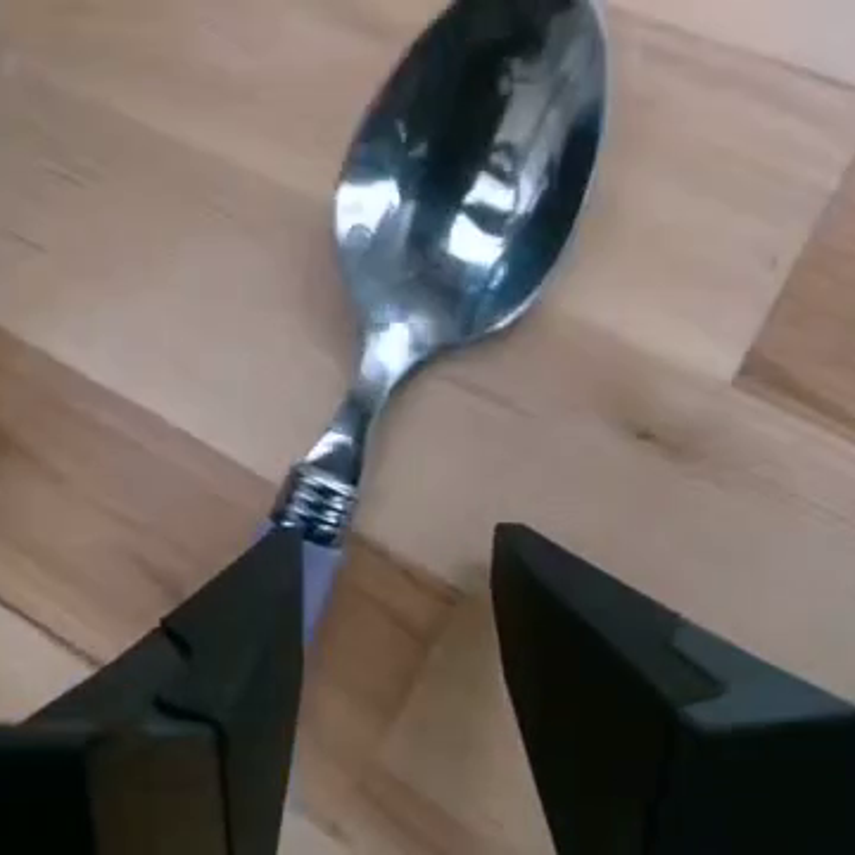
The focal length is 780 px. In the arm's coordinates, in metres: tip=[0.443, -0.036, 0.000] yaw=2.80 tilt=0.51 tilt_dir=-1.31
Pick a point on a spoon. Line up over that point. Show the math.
Spoon: pixel (473, 150)
Spot straight below the gripper: (415, 554)
Gap right in the image ≈ 0.010 m
Gap up in the image ≈ 0.059 m
Image right, in the arm's axes = (cos(yaw), sin(yaw)) = (cos(2.80), sin(2.80)) = (-0.942, 0.335)
Image up, in the arm's axes = (-sin(yaw), cos(yaw)) = (-0.335, -0.942)
Move = gap right · image right + gap up · image up = 0.010 · (-0.942, 0.335) + 0.059 · (-0.335, -0.942) = (-0.029, -0.052) m
Target = tip + move = (0.443, -0.036) + (-0.029, -0.052) = (0.414, -0.088) m
Length of the move = √((-0.029)² + (-0.052)²) = 0.060 m
Lined up before moving (within 0.02 m)? 0.060 ≥ 0.02, so no
